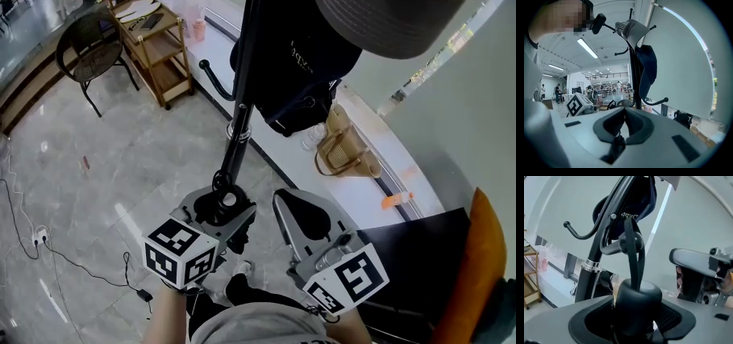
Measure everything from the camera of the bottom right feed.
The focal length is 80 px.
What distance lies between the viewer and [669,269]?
78.8 centimetres

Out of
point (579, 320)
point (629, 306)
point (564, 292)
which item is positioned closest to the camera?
point (579, 320)

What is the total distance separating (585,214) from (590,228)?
0.644ft

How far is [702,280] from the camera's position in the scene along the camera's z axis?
0.387 feet

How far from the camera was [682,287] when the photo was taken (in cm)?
13.4

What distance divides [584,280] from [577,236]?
0.387 ft

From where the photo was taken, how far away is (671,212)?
2.396ft

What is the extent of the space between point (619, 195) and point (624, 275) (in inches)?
28.65

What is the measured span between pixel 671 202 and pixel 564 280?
1.655 metres

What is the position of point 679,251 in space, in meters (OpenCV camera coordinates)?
(0.079, -0.014, 0.106)

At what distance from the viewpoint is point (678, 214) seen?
72.9 centimetres

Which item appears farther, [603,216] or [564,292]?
[564,292]

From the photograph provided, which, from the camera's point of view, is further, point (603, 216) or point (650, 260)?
point (650, 260)

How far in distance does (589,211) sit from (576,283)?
0.906 m

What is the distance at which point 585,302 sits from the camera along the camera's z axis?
0.076 m

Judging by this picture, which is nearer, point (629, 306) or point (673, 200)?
point (629, 306)

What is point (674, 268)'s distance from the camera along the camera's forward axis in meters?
0.787

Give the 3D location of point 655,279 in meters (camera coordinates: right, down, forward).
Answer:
(0.292, 0.214, 0.799)

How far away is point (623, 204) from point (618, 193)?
30 mm

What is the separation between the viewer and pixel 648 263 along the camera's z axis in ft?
2.580

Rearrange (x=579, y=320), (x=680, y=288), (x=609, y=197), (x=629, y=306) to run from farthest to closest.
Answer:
(x=609, y=197), (x=680, y=288), (x=629, y=306), (x=579, y=320)

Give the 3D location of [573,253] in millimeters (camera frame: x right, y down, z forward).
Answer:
(-630, -69, 787)

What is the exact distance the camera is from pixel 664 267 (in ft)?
2.584
